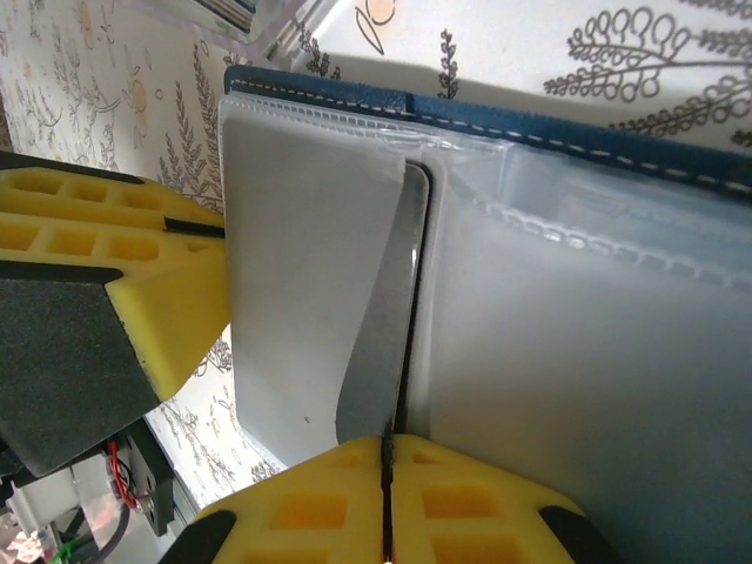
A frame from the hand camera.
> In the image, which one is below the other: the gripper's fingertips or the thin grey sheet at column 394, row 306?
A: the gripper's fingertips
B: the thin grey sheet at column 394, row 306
A: the gripper's fingertips
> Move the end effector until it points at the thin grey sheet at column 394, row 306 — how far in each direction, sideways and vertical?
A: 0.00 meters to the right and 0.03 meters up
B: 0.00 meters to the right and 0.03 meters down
A: 0.00 meters to the right and 0.03 meters up
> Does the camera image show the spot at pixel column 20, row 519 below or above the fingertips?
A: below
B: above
A: below
